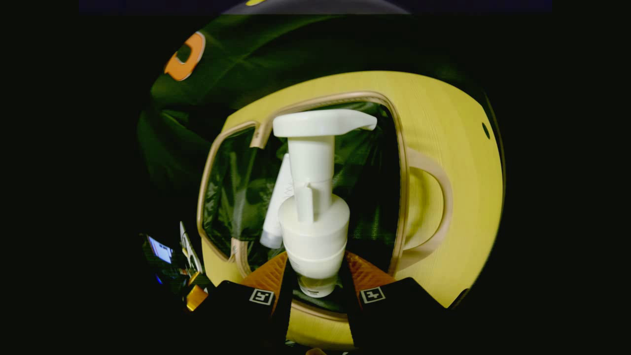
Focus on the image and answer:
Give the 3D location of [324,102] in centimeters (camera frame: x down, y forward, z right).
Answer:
(-16.4, 22.3, 1.9)

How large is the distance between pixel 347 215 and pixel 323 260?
0.034 m

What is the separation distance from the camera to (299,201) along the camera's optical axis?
79 millimetres

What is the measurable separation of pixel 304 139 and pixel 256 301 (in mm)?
96

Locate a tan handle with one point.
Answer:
(447,206)

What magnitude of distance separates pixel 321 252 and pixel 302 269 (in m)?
0.029

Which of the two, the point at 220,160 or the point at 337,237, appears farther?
the point at 220,160

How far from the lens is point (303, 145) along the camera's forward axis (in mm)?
67

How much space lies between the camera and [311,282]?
0.109 meters

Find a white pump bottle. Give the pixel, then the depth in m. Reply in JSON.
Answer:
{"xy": [313, 217], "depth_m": 0.080}

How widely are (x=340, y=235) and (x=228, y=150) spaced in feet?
1.074

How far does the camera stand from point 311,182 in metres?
0.076

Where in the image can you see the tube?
(274, 206)

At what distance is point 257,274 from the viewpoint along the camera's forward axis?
0.098 metres

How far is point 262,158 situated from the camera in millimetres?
262

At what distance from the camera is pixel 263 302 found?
64 mm

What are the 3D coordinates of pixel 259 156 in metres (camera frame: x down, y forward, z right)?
(-0.071, 0.261, -0.091)

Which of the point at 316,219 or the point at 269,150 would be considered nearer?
the point at 316,219

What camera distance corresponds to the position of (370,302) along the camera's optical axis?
61 millimetres
